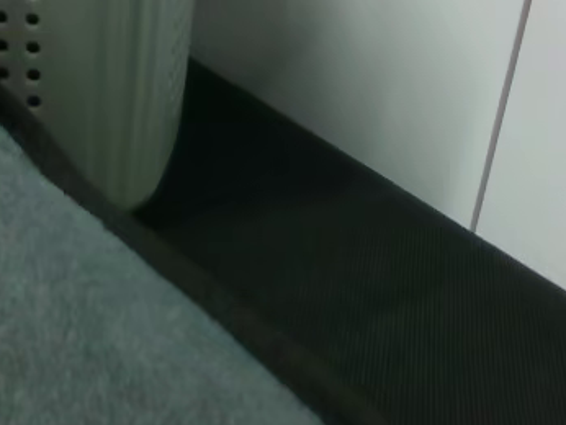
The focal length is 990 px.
Input: The point at column 357, row 79 from the point at column 563, row 314, distance, in cm?
Output: 18.8
Input: what is distance of the point at column 548, row 54 to the camera
Use cm.
Output: 46.6
Input: How far away from the viewer does the point at column 357, row 79 sit, in cm?
Output: 58.2
